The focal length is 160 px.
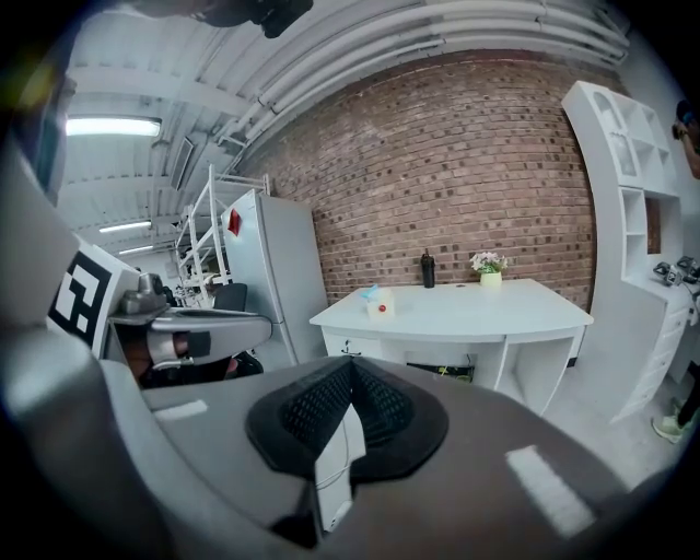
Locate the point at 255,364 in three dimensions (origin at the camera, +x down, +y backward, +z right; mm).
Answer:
(545, -858, -601)

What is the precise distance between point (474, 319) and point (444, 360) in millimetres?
709

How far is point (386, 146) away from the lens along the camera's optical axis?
3.159 ft

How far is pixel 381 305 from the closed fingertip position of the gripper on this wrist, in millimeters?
573

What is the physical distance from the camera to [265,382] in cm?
6.2

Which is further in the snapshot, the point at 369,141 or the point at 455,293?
the point at 369,141

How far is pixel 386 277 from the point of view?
1.186 metres

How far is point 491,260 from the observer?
74.2 centimetres

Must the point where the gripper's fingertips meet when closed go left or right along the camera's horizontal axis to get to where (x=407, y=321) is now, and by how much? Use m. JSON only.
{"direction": "right", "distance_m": 0.226}

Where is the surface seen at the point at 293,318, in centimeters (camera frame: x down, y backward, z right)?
(28.7, -105.6, -40.0)

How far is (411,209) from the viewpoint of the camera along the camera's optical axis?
1.002 m

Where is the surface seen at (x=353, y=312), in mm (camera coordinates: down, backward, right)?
(181, -815, 3)

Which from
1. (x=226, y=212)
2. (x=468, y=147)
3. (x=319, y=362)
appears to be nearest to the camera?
(x=319, y=362)

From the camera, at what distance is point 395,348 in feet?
2.918

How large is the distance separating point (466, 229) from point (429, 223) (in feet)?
0.767

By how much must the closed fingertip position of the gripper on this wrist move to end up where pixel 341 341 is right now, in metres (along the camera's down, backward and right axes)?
(0.266, -0.662, -0.048)

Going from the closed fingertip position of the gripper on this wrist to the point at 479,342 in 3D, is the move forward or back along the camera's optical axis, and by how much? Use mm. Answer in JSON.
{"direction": "forward", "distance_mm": 350}

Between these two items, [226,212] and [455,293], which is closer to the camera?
[455,293]

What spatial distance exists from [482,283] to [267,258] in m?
1.260

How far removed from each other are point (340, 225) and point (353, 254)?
0.821 ft

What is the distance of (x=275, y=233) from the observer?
961 mm

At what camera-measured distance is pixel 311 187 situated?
4.320 ft

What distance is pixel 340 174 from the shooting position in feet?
3.832

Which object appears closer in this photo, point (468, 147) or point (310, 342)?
point (468, 147)

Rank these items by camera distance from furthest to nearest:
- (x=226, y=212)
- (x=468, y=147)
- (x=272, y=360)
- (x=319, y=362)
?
1. (x=272, y=360)
2. (x=226, y=212)
3. (x=468, y=147)
4. (x=319, y=362)

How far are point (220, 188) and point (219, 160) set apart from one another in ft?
3.207

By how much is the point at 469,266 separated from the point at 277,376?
3.749 feet
